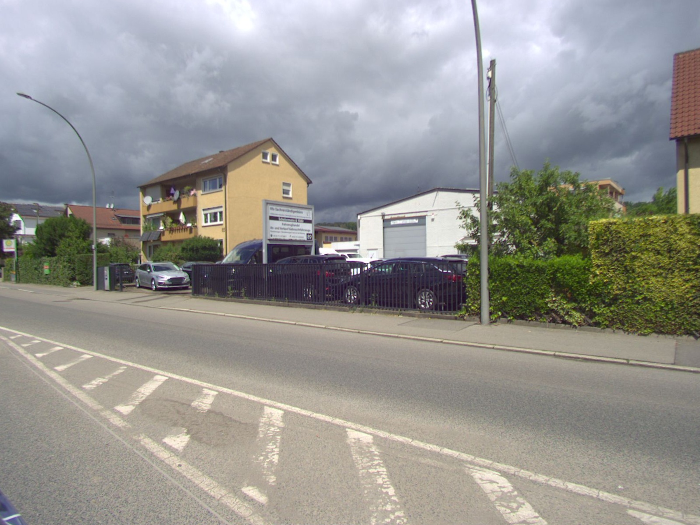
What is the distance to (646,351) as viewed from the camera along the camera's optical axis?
7.44m

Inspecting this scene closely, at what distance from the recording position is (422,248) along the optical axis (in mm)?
34844

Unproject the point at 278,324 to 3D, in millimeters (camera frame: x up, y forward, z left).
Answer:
(-1575, 11399, 1879)

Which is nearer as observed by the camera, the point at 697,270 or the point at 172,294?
the point at 697,270

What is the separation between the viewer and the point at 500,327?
9.84 m

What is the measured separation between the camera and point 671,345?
7.97 meters

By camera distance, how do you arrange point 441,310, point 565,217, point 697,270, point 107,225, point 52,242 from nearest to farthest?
1. point 697,270
2. point 565,217
3. point 441,310
4. point 52,242
5. point 107,225

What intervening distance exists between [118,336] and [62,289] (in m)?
21.3

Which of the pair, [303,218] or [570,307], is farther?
[303,218]

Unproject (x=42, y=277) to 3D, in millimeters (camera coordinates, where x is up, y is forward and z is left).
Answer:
(-1041, 29777, 21842)

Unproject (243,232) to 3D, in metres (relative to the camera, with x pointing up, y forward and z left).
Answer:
(2.47, 36.82, 9.16)

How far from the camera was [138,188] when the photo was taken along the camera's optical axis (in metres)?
43.8

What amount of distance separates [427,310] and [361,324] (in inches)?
78.2

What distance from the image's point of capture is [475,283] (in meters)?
10.5

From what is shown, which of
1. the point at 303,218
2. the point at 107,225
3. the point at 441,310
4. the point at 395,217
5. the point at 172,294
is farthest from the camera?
the point at 107,225

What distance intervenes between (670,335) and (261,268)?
11486 millimetres

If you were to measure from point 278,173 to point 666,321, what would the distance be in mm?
35272

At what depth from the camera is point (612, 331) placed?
29.6 feet

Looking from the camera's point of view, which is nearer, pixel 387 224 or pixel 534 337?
pixel 534 337

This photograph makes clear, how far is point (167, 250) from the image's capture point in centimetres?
3687

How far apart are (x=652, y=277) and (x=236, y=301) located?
1234cm

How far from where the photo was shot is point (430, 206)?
34.2m

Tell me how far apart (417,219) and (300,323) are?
25.2 m
